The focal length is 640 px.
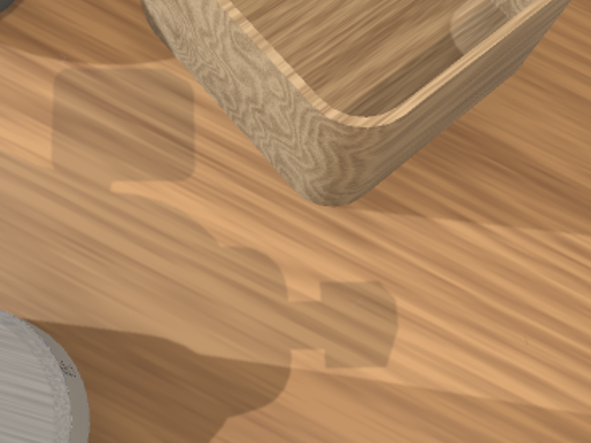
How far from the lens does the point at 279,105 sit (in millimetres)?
220

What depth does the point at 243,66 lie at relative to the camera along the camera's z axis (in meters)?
0.223

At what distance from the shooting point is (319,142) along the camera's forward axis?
21.4cm

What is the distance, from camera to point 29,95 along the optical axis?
0.894 ft

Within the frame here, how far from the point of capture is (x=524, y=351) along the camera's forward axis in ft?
0.837

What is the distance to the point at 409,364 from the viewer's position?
0.250 m

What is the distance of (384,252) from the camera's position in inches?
10.37

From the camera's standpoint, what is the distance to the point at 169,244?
258 millimetres
